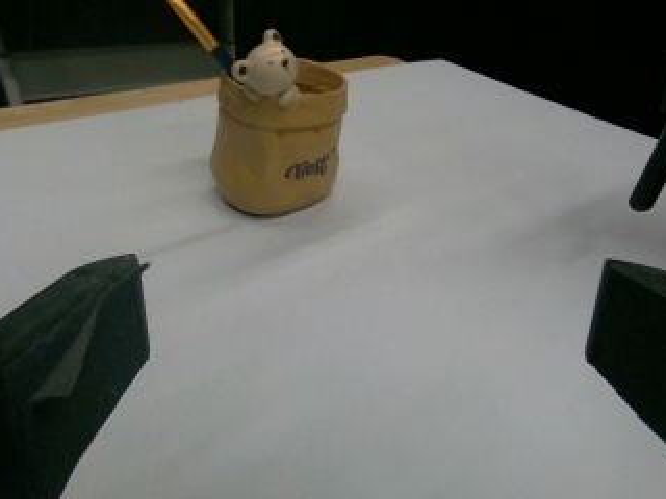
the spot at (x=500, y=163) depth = 40 cm
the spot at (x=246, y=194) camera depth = 27 cm
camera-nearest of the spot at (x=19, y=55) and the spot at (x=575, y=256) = the spot at (x=575, y=256)
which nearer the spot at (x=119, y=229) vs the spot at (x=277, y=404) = the spot at (x=277, y=404)
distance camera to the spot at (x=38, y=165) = 30 cm
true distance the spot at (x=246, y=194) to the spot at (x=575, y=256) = 22 cm
